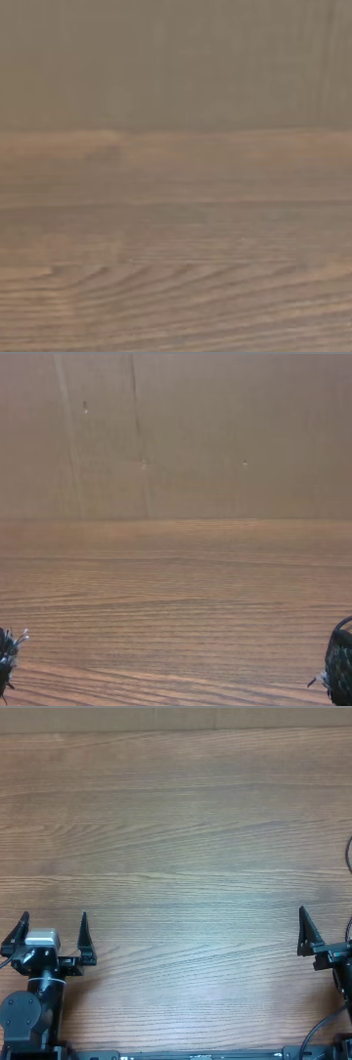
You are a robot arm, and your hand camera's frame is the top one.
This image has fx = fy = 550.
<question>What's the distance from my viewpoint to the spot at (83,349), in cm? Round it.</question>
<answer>The camera is 33cm from the spot at (83,349).</answer>
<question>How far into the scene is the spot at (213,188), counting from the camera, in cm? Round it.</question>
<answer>51cm or so.</answer>
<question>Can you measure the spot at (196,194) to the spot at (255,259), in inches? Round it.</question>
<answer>Looks like 4in.</answer>
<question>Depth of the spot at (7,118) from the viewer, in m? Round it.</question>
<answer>That's 0.62m.</answer>
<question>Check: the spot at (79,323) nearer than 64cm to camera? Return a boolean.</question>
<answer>True</answer>
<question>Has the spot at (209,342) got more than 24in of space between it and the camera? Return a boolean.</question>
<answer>False</answer>
